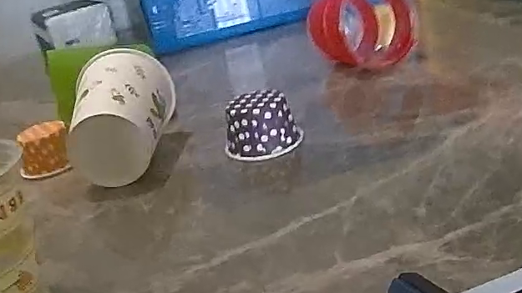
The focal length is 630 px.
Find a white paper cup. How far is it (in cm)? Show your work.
Position in the image: (124, 90)
Edges: (75, 110), (164, 125)
Apparent span = √((164 - 75)² + (125 - 110)²) = 90 px
Real span ≈ 5.8 cm
Distance from the camera = focal length × real span / apparent span = 630 × 5.8 / 90 = 40.6 cm
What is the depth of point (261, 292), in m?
0.255
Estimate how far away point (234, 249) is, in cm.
29.3
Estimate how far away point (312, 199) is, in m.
0.319
